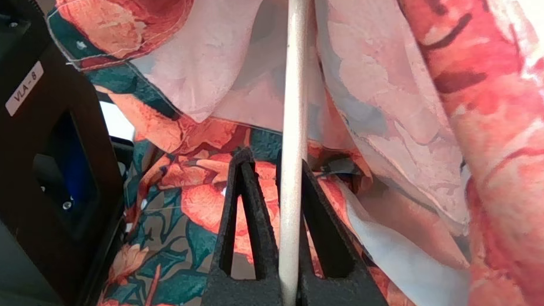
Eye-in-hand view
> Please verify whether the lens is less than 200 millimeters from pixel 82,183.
no
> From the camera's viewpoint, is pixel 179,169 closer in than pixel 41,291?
no
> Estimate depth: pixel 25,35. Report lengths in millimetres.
232 millimeters
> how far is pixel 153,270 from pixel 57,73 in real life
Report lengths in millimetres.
187 millimeters
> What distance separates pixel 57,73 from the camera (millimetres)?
263 millimeters
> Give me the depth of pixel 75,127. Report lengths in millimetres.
307 millimeters
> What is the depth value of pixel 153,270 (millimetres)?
339 millimeters
